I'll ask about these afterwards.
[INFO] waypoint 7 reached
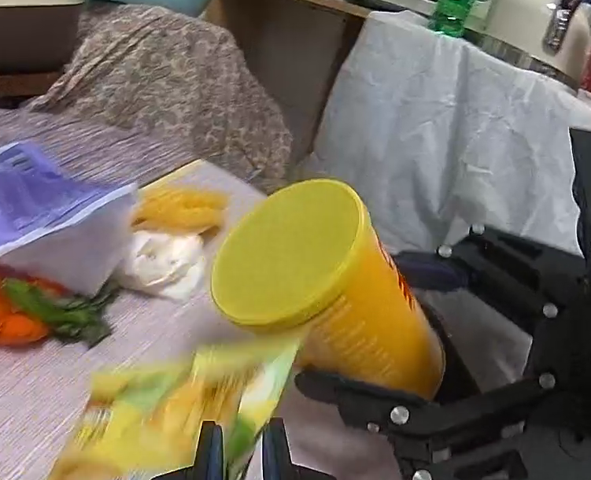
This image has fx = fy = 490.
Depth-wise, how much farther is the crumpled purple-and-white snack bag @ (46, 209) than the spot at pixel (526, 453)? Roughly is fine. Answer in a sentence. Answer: The depth offset of the crumpled purple-and-white snack bag @ (46, 209) relative to the spot at pixel (526, 453) is 9 centimeters.
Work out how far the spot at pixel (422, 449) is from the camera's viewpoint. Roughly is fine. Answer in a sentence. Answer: The image puts the spot at pixel (422, 449) at a depth of 16 centimeters.
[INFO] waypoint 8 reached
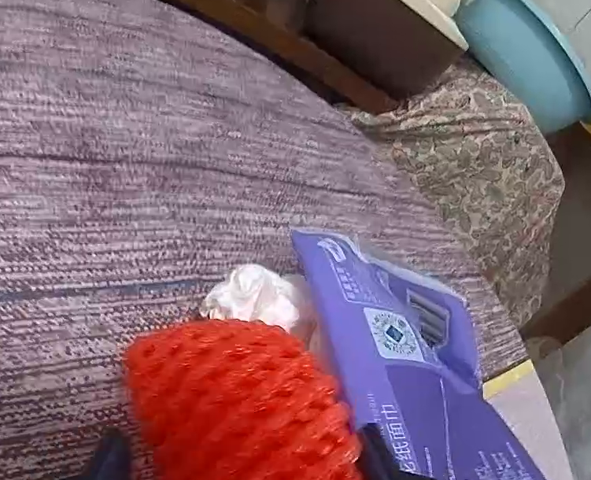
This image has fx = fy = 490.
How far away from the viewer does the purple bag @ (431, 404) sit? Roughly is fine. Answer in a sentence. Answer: The distance from the camera to the purple bag @ (431, 404) is 15 centimeters.
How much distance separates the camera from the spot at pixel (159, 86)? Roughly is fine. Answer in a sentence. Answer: The distance between the lens and the spot at pixel (159, 86) is 30 centimeters.
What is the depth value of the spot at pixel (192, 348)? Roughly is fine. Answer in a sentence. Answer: The camera is separated from the spot at pixel (192, 348) by 11 centimeters.
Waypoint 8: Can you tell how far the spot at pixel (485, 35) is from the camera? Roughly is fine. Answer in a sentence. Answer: The range from the camera to the spot at pixel (485, 35) is 73 centimeters.
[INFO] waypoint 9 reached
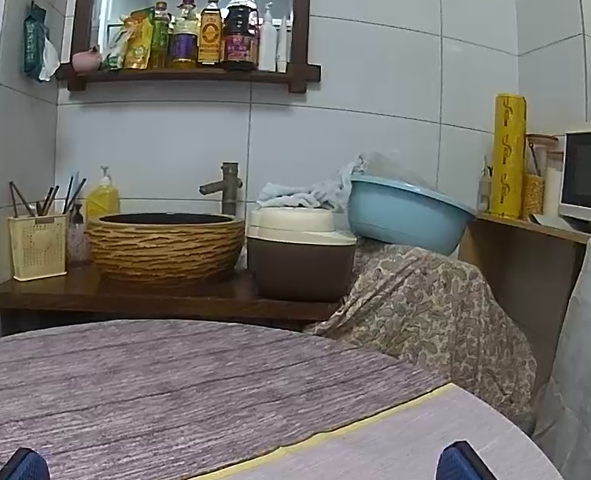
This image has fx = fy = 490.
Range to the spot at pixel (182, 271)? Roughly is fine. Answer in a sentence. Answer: Measured from the camera, the spot at pixel (182, 271) is 103 centimeters away.
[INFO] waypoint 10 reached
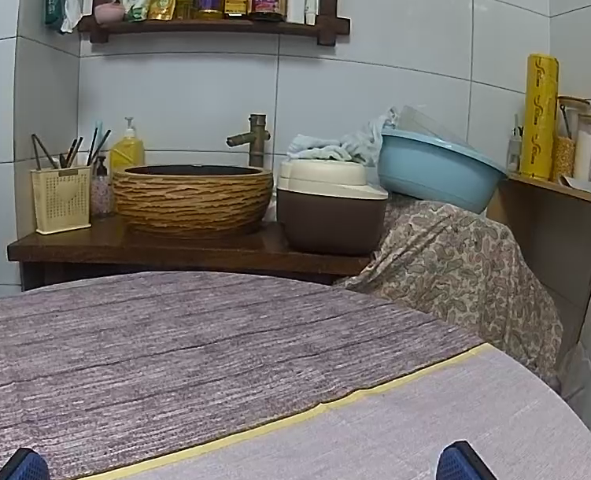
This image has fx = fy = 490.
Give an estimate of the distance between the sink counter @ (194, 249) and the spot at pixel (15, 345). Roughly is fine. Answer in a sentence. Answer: The straight-line distance between the sink counter @ (194, 249) and the spot at pixel (15, 345) is 52 centimeters.
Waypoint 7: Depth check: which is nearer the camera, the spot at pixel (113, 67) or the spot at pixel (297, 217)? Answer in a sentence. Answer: Of the two, the spot at pixel (113, 67) and the spot at pixel (297, 217), the one nearest the camera is the spot at pixel (297, 217).
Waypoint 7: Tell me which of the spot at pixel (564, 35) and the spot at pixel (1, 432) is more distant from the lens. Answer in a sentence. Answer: Of the spot at pixel (564, 35) and the spot at pixel (1, 432), the camera is farther from the spot at pixel (564, 35).
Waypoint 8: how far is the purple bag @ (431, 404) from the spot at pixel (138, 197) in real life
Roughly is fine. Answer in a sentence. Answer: The direct distance between the spot at pixel (138, 197) and the purple bag @ (431, 404) works out to 16 centimeters.
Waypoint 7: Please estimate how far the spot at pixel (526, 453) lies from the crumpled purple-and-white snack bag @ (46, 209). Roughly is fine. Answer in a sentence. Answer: The distance from the spot at pixel (526, 453) to the crumpled purple-and-white snack bag @ (46, 209) is 25 centimeters.
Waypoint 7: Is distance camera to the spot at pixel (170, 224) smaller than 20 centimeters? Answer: no
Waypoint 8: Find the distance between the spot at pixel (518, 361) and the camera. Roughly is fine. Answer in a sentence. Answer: The spot at pixel (518, 361) has a depth from the camera of 36 centimeters.
